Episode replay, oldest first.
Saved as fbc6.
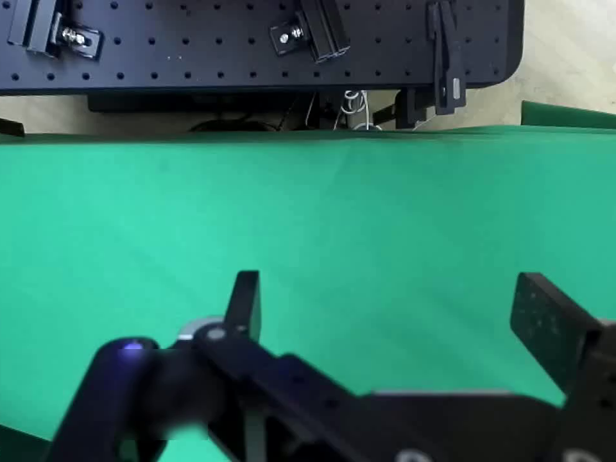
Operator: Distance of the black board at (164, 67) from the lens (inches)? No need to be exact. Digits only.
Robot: 17
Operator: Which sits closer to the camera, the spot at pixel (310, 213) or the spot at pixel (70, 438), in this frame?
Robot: spot at pixel (70, 438)
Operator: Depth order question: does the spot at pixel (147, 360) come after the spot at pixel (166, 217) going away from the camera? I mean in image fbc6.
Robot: nope
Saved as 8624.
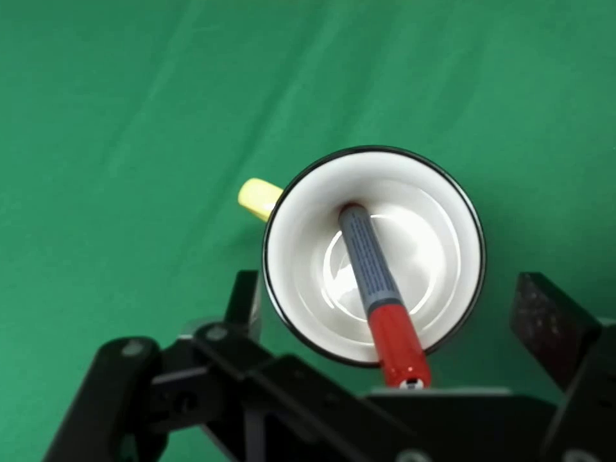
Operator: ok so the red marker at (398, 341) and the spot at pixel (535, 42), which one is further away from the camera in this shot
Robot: spot at pixel (535, 42)
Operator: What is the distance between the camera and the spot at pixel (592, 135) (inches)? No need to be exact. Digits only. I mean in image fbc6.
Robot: 20
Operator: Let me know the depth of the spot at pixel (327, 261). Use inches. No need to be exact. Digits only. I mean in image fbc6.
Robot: 19
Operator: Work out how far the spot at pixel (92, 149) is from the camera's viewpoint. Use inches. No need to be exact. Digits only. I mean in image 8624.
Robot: 13
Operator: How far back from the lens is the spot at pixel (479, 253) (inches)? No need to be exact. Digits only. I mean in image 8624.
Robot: 8
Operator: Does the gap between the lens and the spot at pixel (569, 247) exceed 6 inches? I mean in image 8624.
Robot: yep
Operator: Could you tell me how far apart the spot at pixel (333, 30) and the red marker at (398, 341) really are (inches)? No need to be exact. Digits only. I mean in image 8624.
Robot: 9
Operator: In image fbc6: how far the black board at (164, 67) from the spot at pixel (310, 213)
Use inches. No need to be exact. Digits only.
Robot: 8
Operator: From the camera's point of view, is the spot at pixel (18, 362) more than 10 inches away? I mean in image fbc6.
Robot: yep
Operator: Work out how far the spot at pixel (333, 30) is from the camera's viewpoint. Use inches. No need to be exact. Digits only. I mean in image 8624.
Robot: 13
